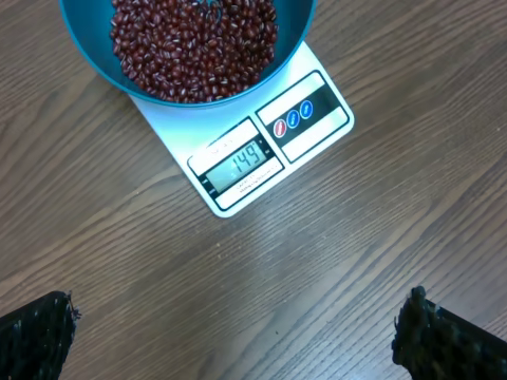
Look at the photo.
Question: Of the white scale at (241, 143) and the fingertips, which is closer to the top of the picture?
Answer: the white scale at (241, 143)

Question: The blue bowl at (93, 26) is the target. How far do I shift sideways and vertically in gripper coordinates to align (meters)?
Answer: 0.11 meters left / 0.07 meters up

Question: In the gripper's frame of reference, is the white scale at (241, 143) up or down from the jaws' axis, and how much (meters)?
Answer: 0.02 meters down

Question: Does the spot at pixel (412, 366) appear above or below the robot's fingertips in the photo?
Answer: below

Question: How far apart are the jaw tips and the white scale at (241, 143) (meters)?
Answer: 0.22 meters

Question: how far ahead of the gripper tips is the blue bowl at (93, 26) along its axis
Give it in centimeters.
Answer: 20 centimeters

